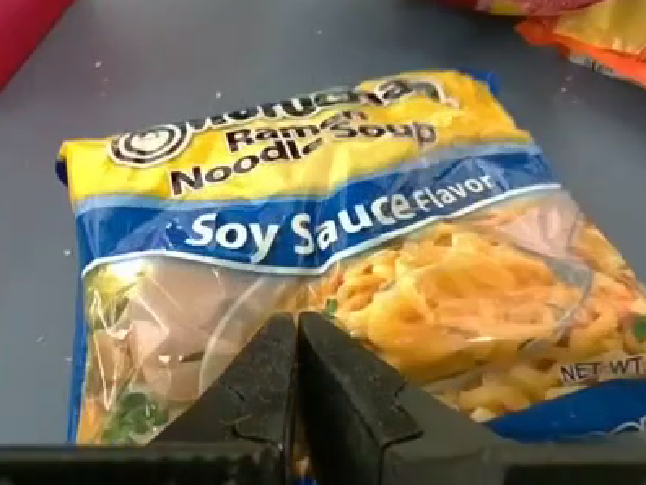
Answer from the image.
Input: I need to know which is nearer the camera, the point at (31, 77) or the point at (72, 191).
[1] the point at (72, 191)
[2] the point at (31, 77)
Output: [1]
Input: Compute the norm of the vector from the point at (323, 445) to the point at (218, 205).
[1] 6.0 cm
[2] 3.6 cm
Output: [1]
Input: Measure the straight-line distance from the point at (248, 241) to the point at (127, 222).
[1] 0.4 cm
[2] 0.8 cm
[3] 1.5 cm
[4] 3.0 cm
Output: [4]
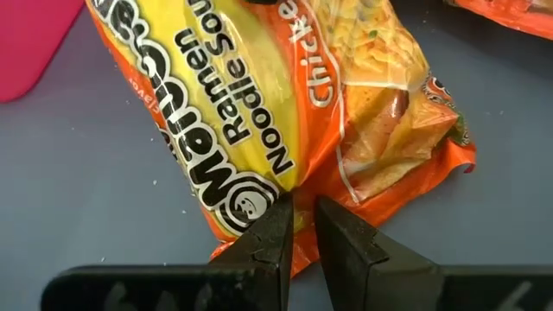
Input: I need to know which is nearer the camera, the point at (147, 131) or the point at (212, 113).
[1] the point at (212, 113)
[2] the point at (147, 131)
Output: [1]
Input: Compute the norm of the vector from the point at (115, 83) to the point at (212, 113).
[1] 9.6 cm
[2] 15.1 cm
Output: [1]
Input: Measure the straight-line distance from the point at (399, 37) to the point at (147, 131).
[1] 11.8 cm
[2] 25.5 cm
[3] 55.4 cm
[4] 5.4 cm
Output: [1]
